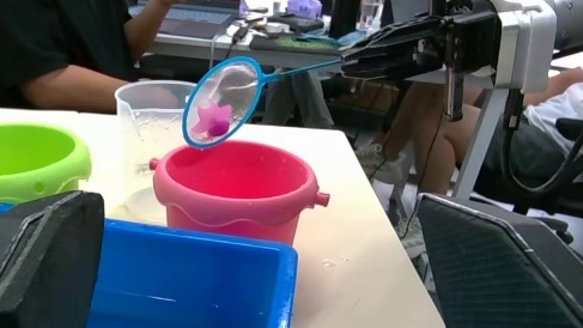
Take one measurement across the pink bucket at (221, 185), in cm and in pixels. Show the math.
True size ~ 11.9 cm
Edges: (155, 176), (328, 201)
Apparent size = sqrt((328 - 155)**2 + (201 - 176)**2) = 175 px
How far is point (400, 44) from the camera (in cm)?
33.9
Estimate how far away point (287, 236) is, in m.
0.318
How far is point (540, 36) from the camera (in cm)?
30.8
